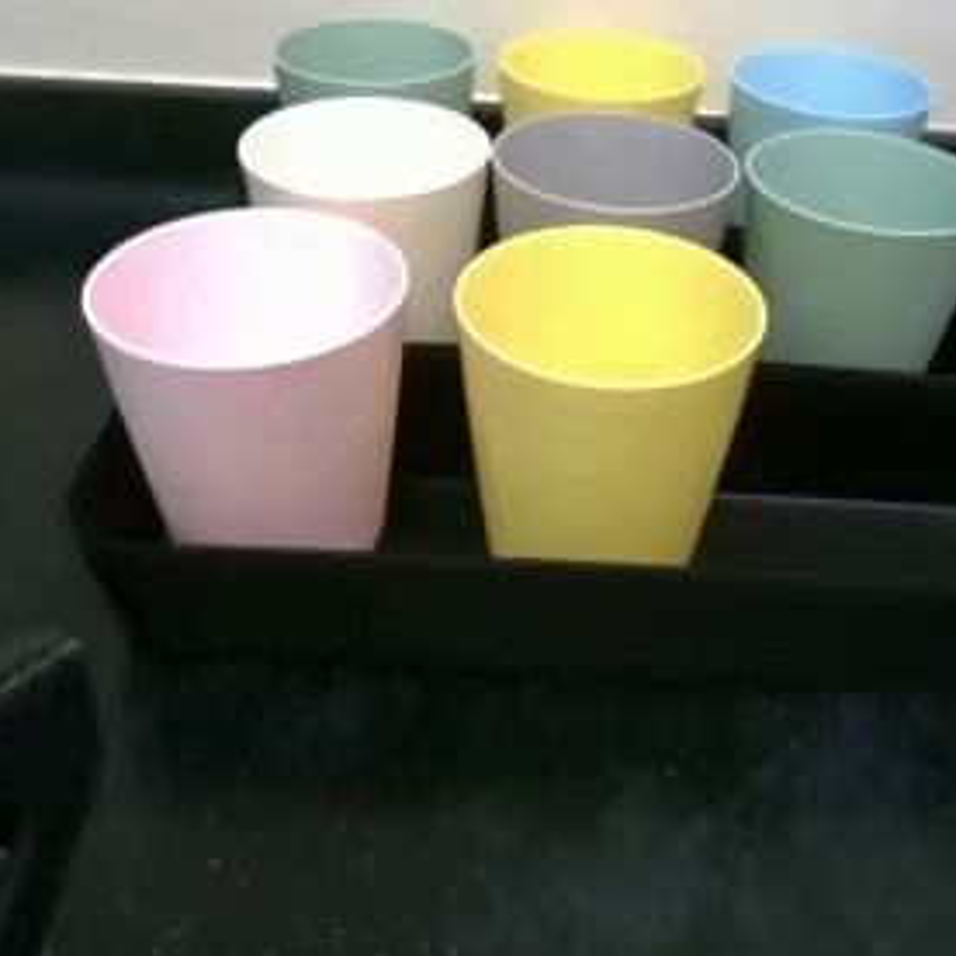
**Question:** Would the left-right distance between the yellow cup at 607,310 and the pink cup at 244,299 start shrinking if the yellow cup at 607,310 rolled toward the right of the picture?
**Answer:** no

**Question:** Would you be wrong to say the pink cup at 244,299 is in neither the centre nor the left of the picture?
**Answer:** yes

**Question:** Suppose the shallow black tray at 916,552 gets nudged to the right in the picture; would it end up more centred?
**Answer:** no

